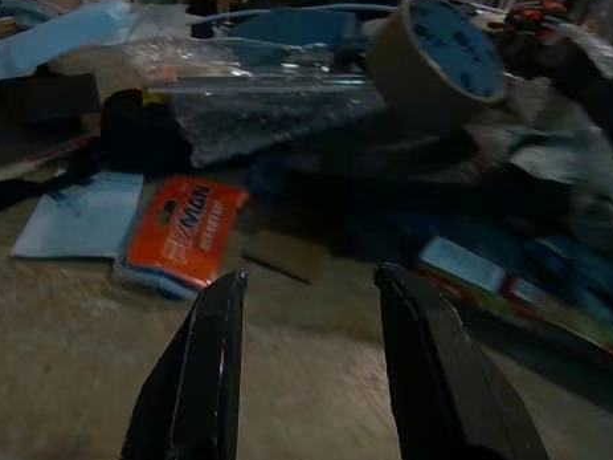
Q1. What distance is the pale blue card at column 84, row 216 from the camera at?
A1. 10.4 in or so.

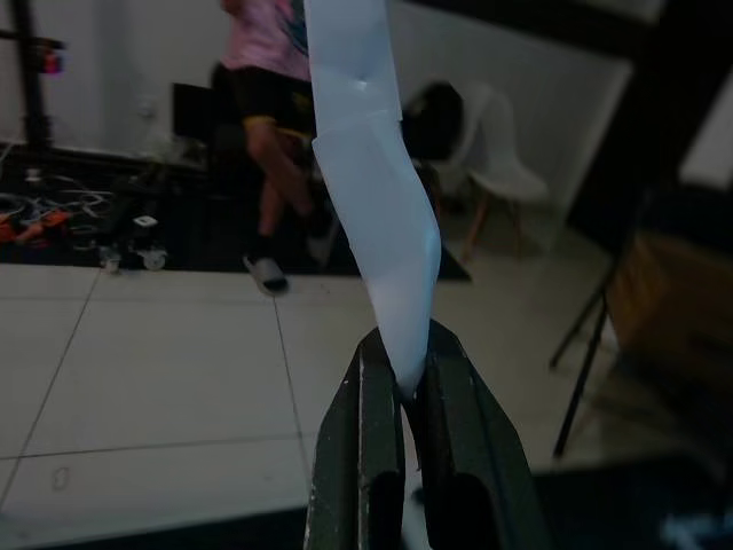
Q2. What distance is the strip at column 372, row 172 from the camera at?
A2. 3.6 in or so.

